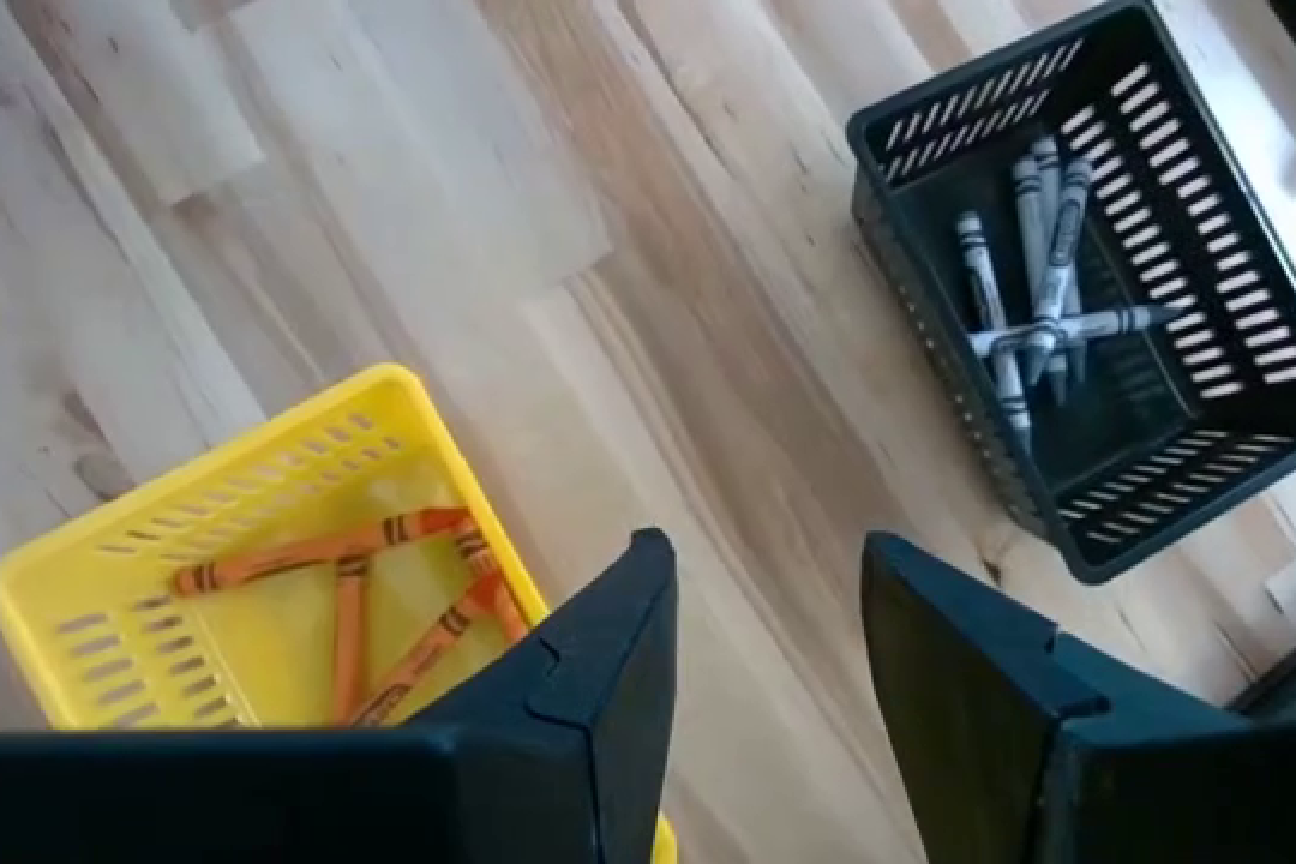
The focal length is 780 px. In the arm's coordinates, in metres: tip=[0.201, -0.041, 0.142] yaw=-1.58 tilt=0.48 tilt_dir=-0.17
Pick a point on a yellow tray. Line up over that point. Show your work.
Yellow tray: pixel (75, 584)
Going straight down, the gripper lands at: (701, 538)
Error right in the picture: about -0.166 m
Error up in the picture: about -0.011 m
Picture right, in the arm's axes = (cos(yaw), sin(yaw)) = (cos(-1.58), sin(-1.58)) = (-0.009, -1.000)
Picture up, in the arm's axes = (-sin(yaw), cos(yaw)) = (1.000, -0.009)
Move = error right * picture right + error up * picture up = -0.166 * (-0.009, -1.000) + (-0.011) * (1.000, -0.009) = (-0.010, 0.166) m
Target = tip + move = (0.201, -0.041) + (-0.010, 0.166) = (0.191, 0.125) m
Length of the move = sqrt((-0.010)^2 + 0.166^2) = 0.166 m
Lined up before the move (within 0.02 m)? 0.166 >= 0.02, so no
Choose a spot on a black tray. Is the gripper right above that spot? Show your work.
Black tray: pixel (1222, 397)
Going straight down, the gripper lands at: (701, 538)
Error right in the picture: about 0.186 m
Error up in the picture: about 0.049 m
Picture right, in the arm's axes = (cos(yaw), sin(yaw)) = (cos(-1.58), sin(-1.58)) = (-0.009, -1.000)
Picture up, in the arm's axes = (-sin(yaw), cos(yaw)) = (1.000, -0.009)
Move = error right * picture right + error up * picture up = 0.186 * (-0.009, -1.000) + 0.049 * (1.000, -0.009) = (0.047, -0.186) m
Target = tip + move = (0.201, -0.041) + (0.047, -0.186) = (0.248, -0.227) m
Length of the move = sqrt(0.047^2 + (-0.186)^2) = 0.192 m
Lined up (within 0.02 m)? 0.192 >= 0.02, so no
